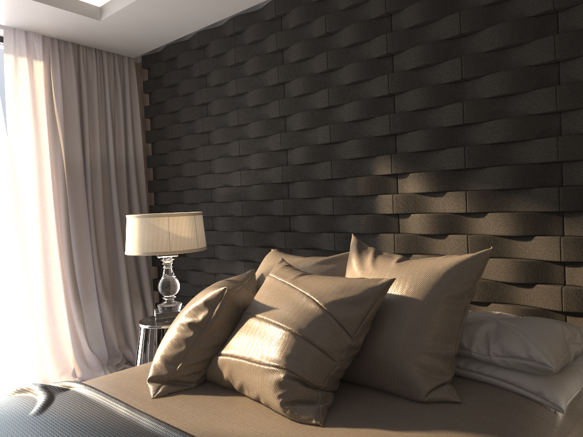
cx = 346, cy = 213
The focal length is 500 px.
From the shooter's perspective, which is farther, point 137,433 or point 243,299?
point 243,299

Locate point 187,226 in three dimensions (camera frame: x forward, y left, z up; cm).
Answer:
(287, 91, -8)

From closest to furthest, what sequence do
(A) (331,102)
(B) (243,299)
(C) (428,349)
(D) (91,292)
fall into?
(C) (428,349) < (B) (243,299) < (A) (331,102) < (D) (91,292)

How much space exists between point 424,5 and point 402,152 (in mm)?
689

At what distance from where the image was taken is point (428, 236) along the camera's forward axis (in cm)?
242

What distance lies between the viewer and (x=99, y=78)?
385cm

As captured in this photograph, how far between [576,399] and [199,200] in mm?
2762

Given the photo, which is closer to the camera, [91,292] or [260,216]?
[260,216]

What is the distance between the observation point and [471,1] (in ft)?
7.29

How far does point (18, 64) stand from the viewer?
3327mm

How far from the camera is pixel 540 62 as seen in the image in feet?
6.61

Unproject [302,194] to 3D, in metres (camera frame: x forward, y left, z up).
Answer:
(2.91, 0.26, 0.11)

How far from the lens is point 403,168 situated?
246 cm

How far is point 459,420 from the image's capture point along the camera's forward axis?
1.46m

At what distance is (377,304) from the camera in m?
1.66

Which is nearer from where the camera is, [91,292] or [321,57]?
[321,57]

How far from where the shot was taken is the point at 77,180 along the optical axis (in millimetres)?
3634

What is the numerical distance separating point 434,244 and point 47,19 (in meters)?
2.82

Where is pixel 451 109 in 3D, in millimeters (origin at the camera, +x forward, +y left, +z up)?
(2276, -478, 473)

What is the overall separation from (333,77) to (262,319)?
1570mm

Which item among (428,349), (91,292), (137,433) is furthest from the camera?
(91,292)

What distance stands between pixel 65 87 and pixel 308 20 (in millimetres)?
1983

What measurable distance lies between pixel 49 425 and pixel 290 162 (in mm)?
1874
